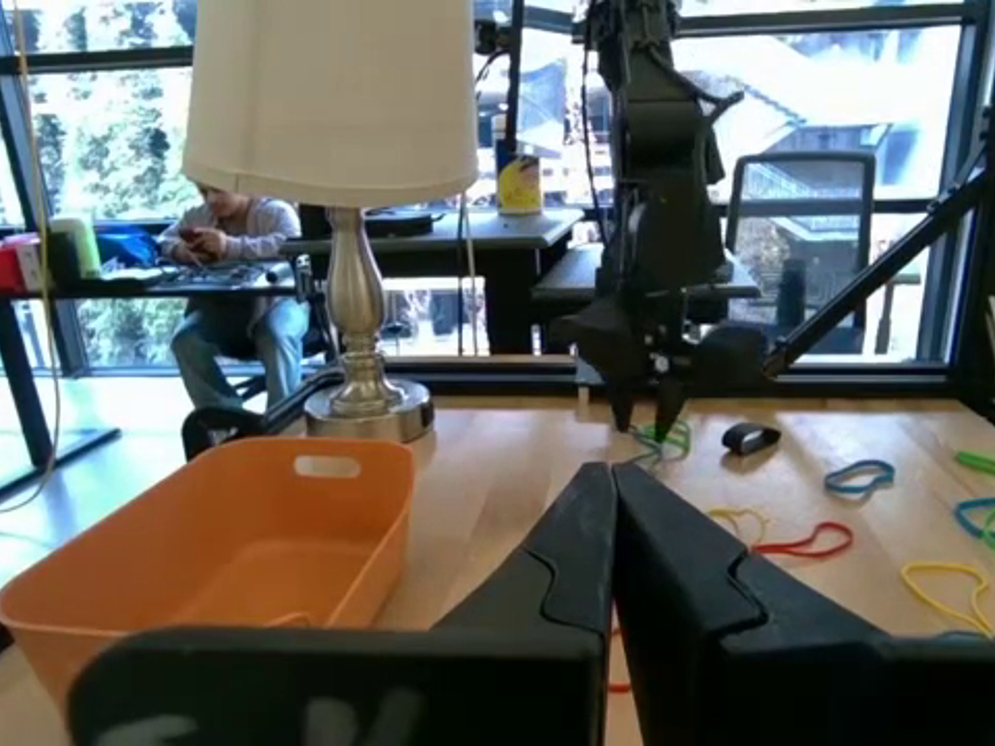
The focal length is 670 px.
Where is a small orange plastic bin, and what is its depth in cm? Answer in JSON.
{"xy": [260, 541], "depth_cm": 46.3}
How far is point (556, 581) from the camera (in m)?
0.067
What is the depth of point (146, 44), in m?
2.884
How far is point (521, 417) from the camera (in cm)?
71.1
